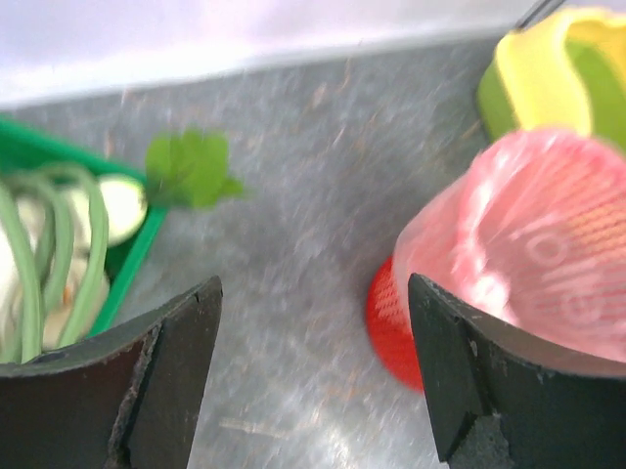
Input: Depth of the spot at [205, 356] from the viewer? Measure in cm.
Output: 12.8 cm.
Input: Which has the lower depth value, the spot at [114, 342] or the spot at [290, 392]?
Output: The spot at [114, 342].
Input: Determine whether the spot at [22, 253] is located at a distance greater than 60 cm from the camera.
Output: Nope.
Input: Along the viewing direction, how far away is the spot at [379, 239]? Measure in cm.
Output: 47.7 cm.
Input: Find the distance between the spot at [290, 392] and the spot at [205, 356]. Measure in cm.
Output: 28.5 cm.
